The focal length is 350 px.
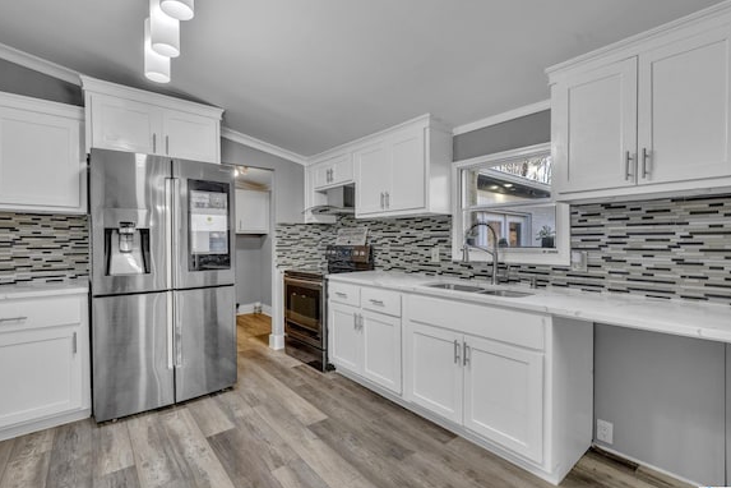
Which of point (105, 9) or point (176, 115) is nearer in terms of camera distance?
point (105, 9)

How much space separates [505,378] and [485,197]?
145 centimetres

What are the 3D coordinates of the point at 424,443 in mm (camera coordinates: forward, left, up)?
(2159, -357, -1216)

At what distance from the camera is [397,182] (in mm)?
3029

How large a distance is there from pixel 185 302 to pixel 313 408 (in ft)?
4.10

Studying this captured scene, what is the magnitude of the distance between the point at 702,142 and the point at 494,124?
135 centimetres

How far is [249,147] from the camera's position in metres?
3.76

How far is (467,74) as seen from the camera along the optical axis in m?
2.17

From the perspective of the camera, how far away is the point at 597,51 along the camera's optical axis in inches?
69.5

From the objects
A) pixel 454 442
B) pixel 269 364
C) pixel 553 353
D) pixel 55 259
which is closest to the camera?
pixel 553 353

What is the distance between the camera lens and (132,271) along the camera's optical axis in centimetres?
249

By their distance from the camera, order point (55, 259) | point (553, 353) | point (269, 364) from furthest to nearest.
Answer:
point (269, 364) > point (55, 259) > point (553, 353)

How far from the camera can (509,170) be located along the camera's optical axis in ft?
8.77

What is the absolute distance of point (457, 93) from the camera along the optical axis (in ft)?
7.89

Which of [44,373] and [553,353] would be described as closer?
[553,353]

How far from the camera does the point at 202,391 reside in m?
2.74

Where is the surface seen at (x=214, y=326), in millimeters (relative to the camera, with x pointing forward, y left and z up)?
(2813, 1206, -657)

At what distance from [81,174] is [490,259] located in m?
3.19

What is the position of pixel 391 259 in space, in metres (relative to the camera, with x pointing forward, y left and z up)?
(3.60, -0.26, -0.16)

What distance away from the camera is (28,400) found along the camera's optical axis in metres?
2.26

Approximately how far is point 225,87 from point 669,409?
3523 mm

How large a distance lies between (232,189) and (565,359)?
8.48 feet
